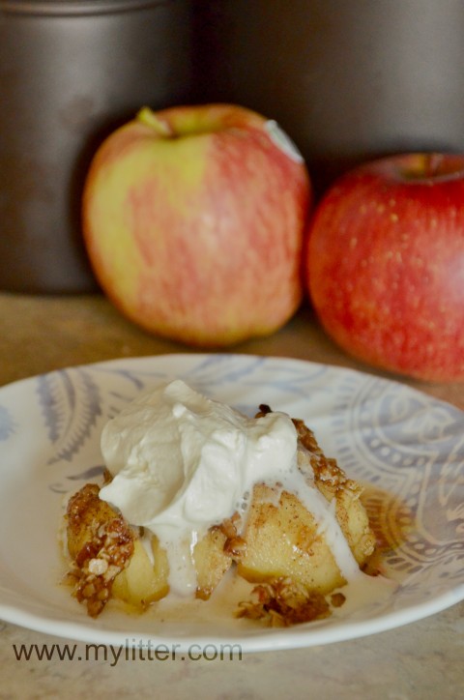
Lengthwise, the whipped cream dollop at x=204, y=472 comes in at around 8.5 cm.
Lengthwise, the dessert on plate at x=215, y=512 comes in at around 8.4 cm.
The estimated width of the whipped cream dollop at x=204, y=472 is 5.4 cm.
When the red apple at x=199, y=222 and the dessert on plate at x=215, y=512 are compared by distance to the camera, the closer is the dessert on plate.
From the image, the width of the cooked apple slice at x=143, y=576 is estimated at 1.9 cm.
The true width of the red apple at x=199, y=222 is 8.5 cm.
